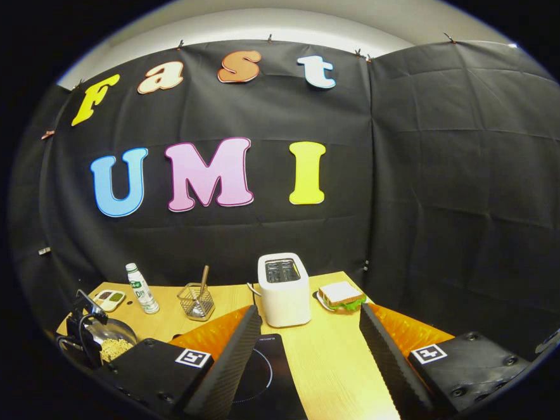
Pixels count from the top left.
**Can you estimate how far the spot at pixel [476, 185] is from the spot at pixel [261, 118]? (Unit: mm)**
About 999 mm

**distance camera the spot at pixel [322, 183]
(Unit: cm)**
About 101.8 cm

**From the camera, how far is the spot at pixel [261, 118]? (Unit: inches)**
About 34.9 in

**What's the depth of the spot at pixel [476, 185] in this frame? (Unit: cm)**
About 49.5 cm

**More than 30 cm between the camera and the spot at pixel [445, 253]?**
Yep

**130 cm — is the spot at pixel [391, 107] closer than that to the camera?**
Yep

